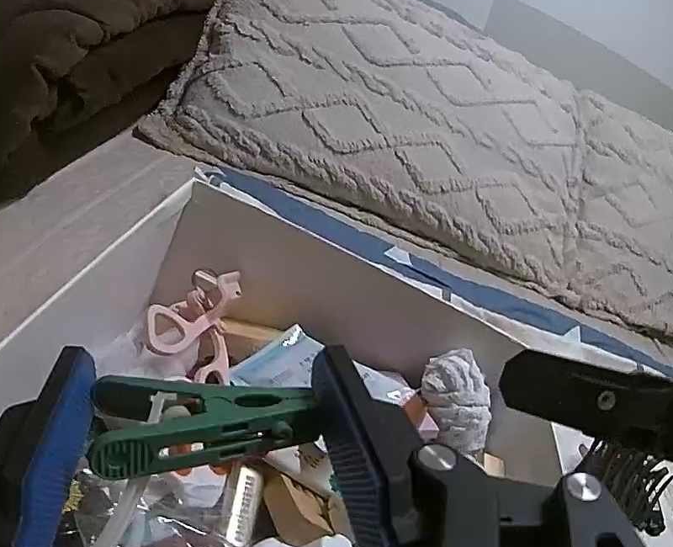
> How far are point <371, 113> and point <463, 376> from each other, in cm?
46.0
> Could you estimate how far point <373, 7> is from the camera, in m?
0.702
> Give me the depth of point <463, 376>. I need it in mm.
322
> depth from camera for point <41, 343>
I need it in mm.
178
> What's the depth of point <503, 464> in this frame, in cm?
30.3
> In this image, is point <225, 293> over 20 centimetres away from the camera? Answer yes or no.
yes
